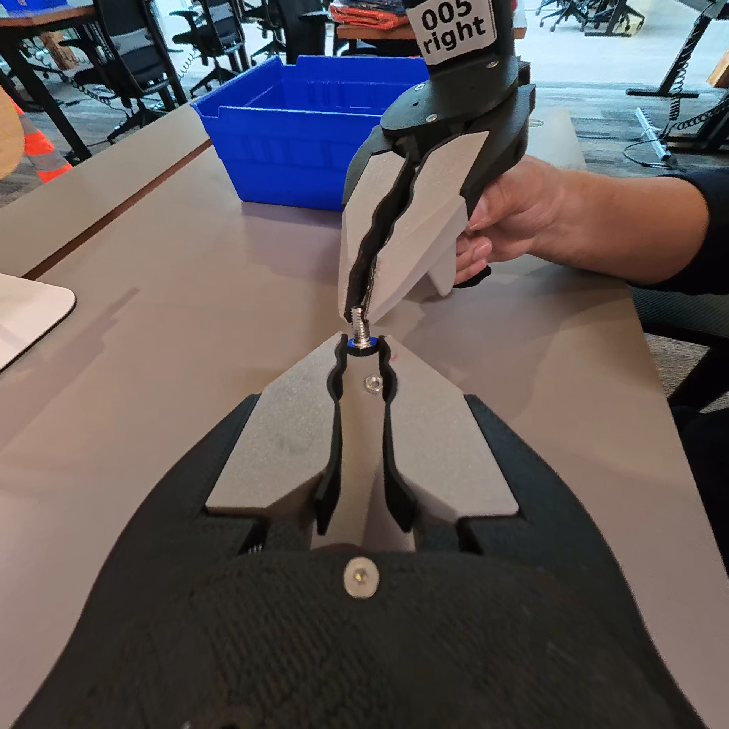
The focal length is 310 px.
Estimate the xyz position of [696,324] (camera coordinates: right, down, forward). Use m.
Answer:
(0.366, -0.044, 0.337)

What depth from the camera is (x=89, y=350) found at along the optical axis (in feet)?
0.859

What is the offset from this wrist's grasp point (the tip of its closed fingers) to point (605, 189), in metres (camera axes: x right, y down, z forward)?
(0.187, -0.122, 0.085)

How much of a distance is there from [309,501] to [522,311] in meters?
0.266

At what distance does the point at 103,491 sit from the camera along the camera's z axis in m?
0.194

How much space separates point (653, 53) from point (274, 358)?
561.9cm

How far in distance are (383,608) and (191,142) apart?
69.8 cm

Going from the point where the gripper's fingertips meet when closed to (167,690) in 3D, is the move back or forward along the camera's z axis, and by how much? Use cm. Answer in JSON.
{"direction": "back", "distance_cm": 11.3}

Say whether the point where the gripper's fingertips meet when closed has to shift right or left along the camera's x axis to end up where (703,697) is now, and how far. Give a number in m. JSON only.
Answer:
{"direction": "right", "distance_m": 0.149}

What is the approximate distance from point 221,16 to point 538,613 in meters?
4.224

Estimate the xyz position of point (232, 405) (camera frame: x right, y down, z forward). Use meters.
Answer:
(-0.098, 0.030, 0.227)

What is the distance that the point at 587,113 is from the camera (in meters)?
2.555

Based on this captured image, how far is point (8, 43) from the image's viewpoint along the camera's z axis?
175.4 cm

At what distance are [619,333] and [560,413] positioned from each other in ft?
0.337

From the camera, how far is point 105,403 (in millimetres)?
232

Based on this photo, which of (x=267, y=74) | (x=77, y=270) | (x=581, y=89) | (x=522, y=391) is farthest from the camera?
(x=581, y=89)

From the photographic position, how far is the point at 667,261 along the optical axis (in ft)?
0.876

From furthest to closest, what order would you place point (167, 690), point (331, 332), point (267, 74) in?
point (267, 74), point (331, 332), point (167, 690)

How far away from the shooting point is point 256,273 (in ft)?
1.031

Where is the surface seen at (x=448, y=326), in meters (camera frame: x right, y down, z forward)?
(0.073, -0.033, 0.265)

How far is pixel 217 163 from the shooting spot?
470 millimetres

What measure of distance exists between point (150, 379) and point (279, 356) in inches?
4.03

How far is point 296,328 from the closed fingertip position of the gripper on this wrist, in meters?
0.132

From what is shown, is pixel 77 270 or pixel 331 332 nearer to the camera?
pixel 331 332

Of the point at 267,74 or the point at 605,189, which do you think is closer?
the point at 605,189

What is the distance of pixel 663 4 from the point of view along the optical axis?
3.974 metres

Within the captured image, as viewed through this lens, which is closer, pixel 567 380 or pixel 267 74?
pixel 567 380
